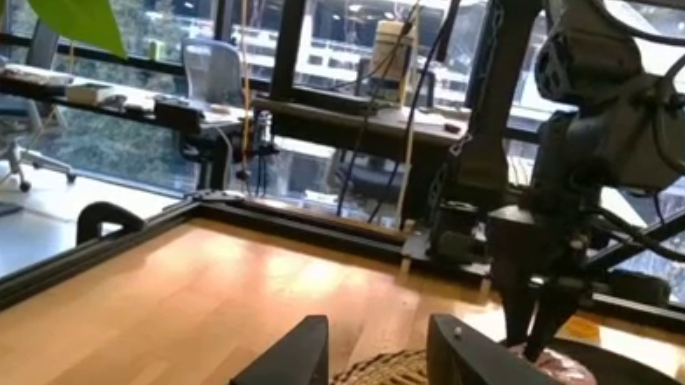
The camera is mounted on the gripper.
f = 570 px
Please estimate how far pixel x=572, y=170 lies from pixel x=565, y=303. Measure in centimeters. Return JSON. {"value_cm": 10.5}
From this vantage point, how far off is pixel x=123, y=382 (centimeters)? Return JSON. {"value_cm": 40.1}
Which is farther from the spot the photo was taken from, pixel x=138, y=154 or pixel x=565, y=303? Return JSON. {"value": "pixel x=138, y=154"}
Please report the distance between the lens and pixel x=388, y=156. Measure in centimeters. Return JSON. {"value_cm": 118.9}
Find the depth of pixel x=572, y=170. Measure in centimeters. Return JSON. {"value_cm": 44.7}
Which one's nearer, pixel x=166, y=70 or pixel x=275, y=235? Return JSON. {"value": "pixel x=275, y=235"}
